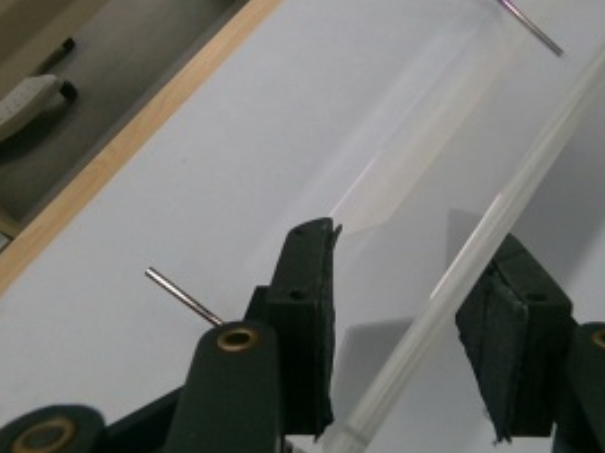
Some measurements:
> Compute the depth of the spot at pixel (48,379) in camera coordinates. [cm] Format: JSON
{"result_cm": 34.9}
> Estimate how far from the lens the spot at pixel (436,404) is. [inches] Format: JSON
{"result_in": 9.4}
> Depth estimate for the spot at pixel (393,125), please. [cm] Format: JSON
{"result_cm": 34.6}
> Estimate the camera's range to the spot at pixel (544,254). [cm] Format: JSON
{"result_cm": 25.6}
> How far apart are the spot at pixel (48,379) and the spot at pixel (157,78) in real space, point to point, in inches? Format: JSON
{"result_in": 58.1}
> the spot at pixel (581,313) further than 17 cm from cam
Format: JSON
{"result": true}
